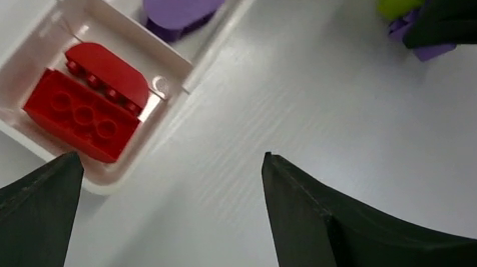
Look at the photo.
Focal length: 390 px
Q1. If the gripper were to line up with the white tray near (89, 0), would it shift left or right?
A1. left

Q2. Please say distance from gripper finger tip until the curved purple brick near (180, 0). Give it in cm. Just the number.
A2. 15.2

Q3. How much further along its pointing direction must the tool tip go to reach the level of the white tray? Give it in cm. Just the number.
A3. 14.6

